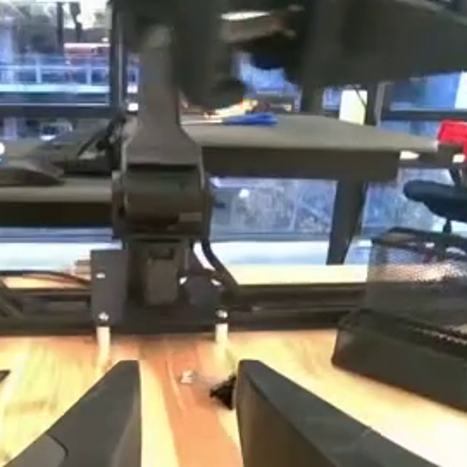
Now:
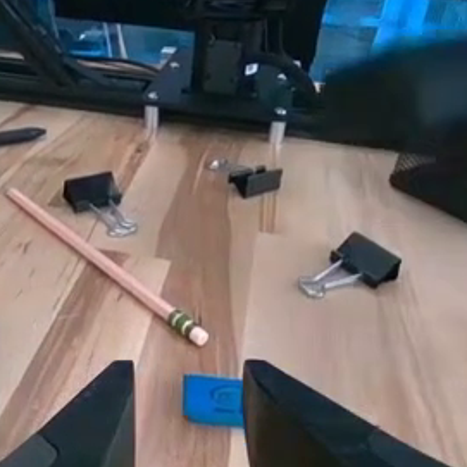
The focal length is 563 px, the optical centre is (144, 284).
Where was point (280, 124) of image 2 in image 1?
[223, 326]
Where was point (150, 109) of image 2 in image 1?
[102, 330]
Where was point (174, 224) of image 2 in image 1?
[188, 456]
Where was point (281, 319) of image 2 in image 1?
out of view
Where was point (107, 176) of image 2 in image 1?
hidden
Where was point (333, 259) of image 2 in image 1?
hidden
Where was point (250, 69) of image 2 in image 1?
[182, 280]
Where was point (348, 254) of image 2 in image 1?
hidden
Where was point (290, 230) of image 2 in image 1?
hidden
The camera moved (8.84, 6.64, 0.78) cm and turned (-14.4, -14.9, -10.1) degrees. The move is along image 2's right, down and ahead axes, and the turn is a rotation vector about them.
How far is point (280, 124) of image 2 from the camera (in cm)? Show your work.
In image 1: (223, 326)
Lens distortion: small
Without the rotation = (223, 326) rotated by (14.4, 14.9, 10.1) degrees = (387, 209)
Shift in x = 387 − 280 = 107 px
Pixels from centre = 387 − 144 = 243 px
Depth = (focal length × move right − pixels from centre × move ahead) / shift = (563 × 8.84 − 243 × 0.78) / 107 = (4976.92 − 189.54) / 107 = 4787.38 / 107 = 44.7 cm
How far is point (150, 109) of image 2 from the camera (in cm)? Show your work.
In image 1: (102, 330)
Lens distortion: small
Without the rotation = (102, 330) rotated by (14.4, 14.9, 10.1) degrees = (255, 192)
Shift in x = 255 − 150 = 105 px
Pixels from centre = 255 − 144 = 111 px
Depth = (focal length × move right − pixels from centre × move ahead) / shift = (563 × 8.84 − 111 × 0.78) / 105 = (4976.92 − 86.58) / 105 = 4890.34 / 105 = 46.6 cm
